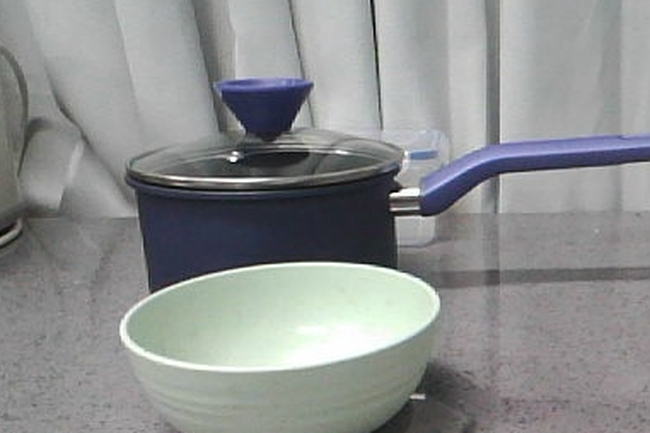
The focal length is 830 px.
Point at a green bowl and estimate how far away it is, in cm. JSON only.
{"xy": [321, 323], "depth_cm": 41.8}
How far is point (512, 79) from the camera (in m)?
0.724
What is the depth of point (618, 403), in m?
0.379
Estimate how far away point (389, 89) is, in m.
0.754
